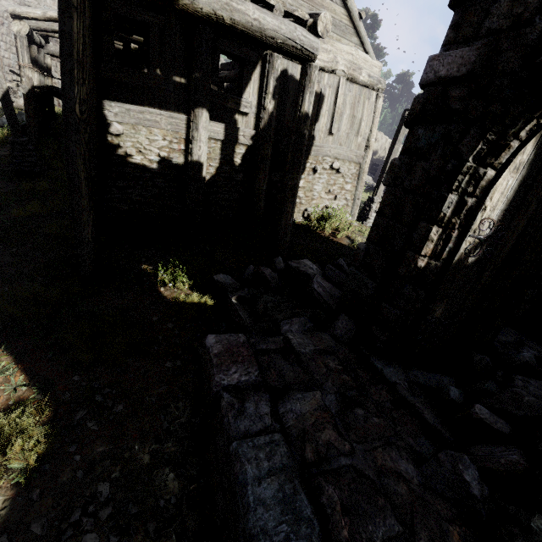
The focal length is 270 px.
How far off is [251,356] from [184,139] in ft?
21.2

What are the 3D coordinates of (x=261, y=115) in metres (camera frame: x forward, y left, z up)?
(8.00, 0.29, 4.59)

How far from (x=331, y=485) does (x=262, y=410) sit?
85 centimetres

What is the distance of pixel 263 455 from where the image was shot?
7.36 feet

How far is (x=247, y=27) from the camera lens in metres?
5.20

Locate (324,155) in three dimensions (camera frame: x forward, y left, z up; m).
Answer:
(9.91, -1.97, 4.23)

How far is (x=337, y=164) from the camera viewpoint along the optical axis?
33.7ft

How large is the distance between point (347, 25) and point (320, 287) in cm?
868

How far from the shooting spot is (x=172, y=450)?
320 centimetres

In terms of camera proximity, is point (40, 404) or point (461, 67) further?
point (40, 404)

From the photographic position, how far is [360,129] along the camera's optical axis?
10203 mm

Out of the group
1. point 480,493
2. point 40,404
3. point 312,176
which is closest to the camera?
point 480,493

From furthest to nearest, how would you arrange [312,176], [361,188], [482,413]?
[361,188]
[312,176]
[482,413]

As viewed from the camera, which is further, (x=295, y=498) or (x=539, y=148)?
(x=539, y=148)

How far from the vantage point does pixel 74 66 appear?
4219 mm

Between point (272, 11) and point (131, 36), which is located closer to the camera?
point (272, 11)

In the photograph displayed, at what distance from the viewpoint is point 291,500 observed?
1999 millimetres

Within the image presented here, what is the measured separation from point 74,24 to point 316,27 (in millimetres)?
4585

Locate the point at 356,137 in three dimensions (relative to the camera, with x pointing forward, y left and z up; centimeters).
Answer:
(1031, -327, 508)

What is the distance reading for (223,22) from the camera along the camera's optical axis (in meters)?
5.02

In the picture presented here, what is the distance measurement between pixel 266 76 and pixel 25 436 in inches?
355

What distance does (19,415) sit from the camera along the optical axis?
3.27 metres

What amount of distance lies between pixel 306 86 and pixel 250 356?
6.19 meters
